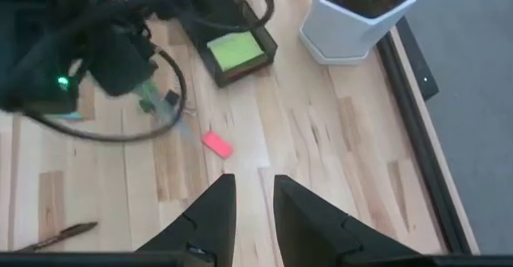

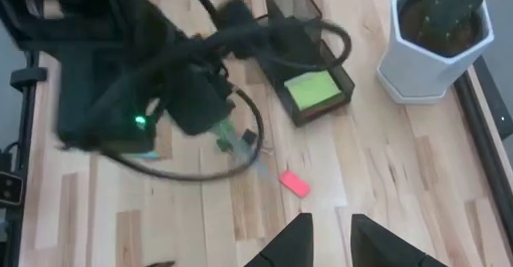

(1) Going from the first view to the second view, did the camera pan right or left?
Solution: left
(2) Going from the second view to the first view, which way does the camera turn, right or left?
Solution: right
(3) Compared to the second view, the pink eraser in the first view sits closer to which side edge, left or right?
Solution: left
